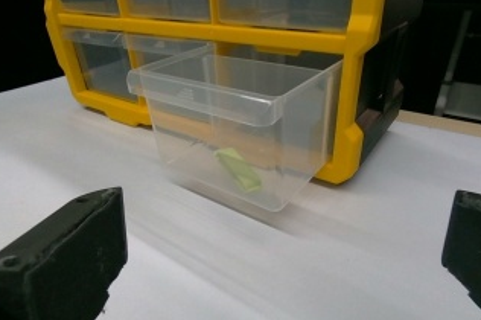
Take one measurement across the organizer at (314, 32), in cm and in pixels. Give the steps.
True size ~ 39.7 cm
Edge pixels: (78, 99), (401, 99)
Size in pixels = 401 - 78 = 323 px
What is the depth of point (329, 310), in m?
0.181
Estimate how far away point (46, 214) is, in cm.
26.1
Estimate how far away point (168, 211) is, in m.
0.260
